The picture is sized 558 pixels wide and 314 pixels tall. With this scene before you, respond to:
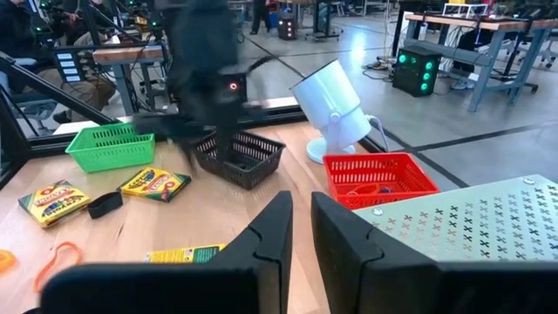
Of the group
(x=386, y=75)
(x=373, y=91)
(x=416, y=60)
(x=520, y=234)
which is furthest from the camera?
(x=386, y=75)

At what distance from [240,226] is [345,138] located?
0.818ft

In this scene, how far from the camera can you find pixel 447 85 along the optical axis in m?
3.570

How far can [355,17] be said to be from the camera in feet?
20.609

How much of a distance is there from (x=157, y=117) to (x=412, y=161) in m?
0.394

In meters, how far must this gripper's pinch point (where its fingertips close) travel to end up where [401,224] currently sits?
0.163

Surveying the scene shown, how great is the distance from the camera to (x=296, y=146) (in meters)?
0.635

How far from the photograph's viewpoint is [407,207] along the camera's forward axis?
0.253 meters

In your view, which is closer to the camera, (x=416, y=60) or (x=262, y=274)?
(x=262, y=274)

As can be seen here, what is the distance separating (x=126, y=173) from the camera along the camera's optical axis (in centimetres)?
55.6

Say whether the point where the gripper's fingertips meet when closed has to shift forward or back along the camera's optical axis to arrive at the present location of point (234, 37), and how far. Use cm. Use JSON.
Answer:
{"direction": "forward", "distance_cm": 19.0}

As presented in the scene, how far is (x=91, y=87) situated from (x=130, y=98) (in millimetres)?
232

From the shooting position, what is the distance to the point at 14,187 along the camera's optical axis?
523 millimetres

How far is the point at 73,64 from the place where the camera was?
5.586 ft

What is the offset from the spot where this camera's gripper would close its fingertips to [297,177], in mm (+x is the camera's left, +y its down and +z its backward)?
(-26, 23, -426)

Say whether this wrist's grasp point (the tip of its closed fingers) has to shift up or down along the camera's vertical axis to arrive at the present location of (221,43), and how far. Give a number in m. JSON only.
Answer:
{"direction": "up", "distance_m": 0.135}

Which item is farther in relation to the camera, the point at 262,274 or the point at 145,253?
the point at 145,253

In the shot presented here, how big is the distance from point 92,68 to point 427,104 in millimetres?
3161

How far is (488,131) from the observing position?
2.568 meters

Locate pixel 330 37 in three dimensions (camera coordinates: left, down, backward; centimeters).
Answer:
(-109.3, -245.1, -584.6)

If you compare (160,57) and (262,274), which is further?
(160,57)

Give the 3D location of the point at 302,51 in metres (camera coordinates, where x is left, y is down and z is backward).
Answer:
(-0.442, -1.856, -5.024)

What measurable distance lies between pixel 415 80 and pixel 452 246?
3.573 meters

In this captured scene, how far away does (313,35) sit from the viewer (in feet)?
19.304

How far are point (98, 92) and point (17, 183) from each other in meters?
1.541

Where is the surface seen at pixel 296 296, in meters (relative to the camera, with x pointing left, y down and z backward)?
(-0.021, 0.164, -0.329)

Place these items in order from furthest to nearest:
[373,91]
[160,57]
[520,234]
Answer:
1. [373,91]
2. [160,57]
3. [520,234]
